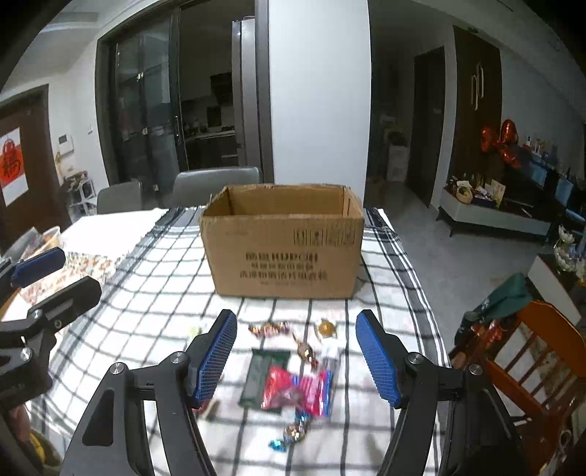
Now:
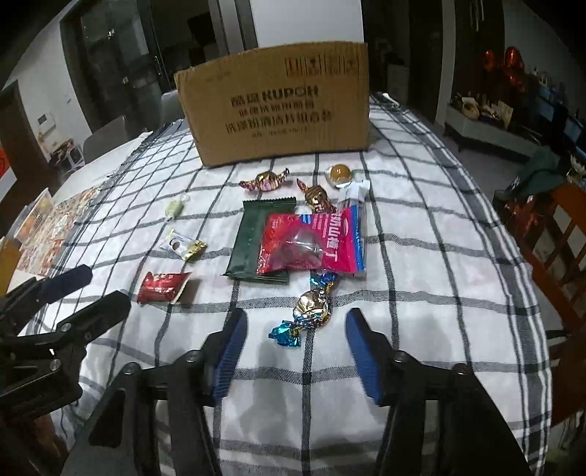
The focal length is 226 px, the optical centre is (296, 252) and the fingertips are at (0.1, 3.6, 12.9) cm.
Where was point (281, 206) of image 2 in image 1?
[279, 357]
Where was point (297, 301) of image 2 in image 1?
[286, 427]
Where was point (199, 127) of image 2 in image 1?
[215, 265]
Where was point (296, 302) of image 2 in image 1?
[285, 427]
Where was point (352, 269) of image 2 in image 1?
[321, 414]
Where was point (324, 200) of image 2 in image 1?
[310, 357]
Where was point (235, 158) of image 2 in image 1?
[244, 293]
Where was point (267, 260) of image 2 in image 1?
[268, 401]
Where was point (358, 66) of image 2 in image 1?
[354, 238]
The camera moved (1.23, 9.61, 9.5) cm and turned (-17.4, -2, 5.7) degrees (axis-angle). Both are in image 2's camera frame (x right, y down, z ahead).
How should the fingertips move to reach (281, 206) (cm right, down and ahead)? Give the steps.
In image 1: (279, 357)
Lens distortion: too large to triangulate
Estimated depth ≈ 21.8 cm
Right of the camera = (x − centre x) × depth / focal length = (281 − 296) × 21.8 / 226 = -1.4 cm
Down from the camera = (y − centre y) × depth / focal length = (206 − 252) × 21.8 / 226 = -4.4 cm
Offset = (right, down, depth) − fingertips = (-1.4, -4.4, 21.8) − (0.1, 3.6, 12.9) = (-1.5, -8.0, 8.9) cm
If I closed now, would that point be between the fingertips? no
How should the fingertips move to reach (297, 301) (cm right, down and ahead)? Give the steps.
In image 1: (286, 427)
Lens distortion: too large to triangulate
Estimated depth ≈ 15.4 cm
Right of the camera = (x − centre x) × depth / focal length = (297 − 296) × 15.4 / 226 = 0.1 cm
Down from the camera = (y − centre y) × depth / focal length = (301 − 252) × 15.4 / 226 = 3.3 cm
Offset = (right, down, depth) − fingertips = (0.1, 3.3, 15.4) − (0.1, 3.6, 12.9) = (0.0, -0.3, 2.5) cm
If I closed now, would that point be between the fingertips? no
